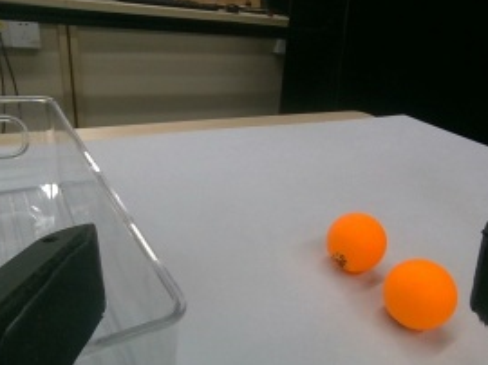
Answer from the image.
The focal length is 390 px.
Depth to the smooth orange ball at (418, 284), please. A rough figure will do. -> About 21cm.
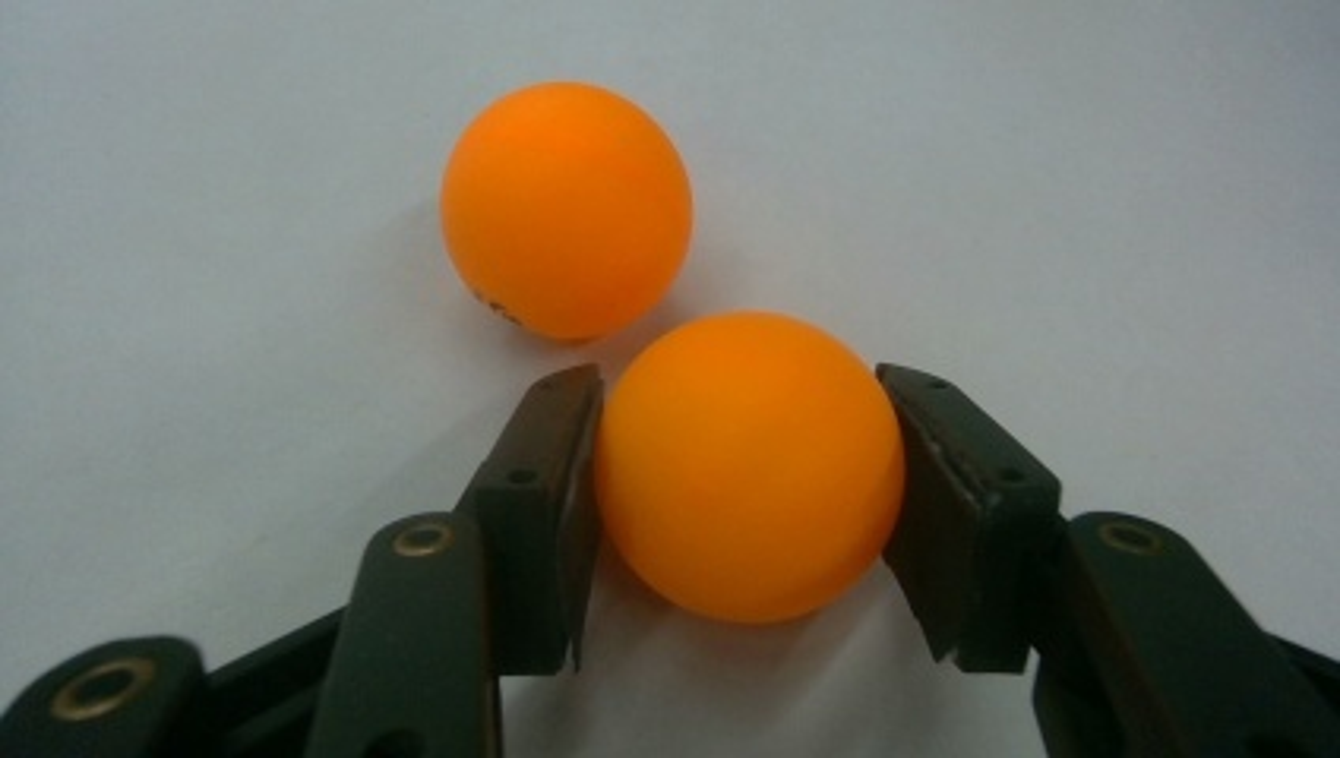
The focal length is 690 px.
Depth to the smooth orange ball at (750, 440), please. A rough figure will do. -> About 7cm.
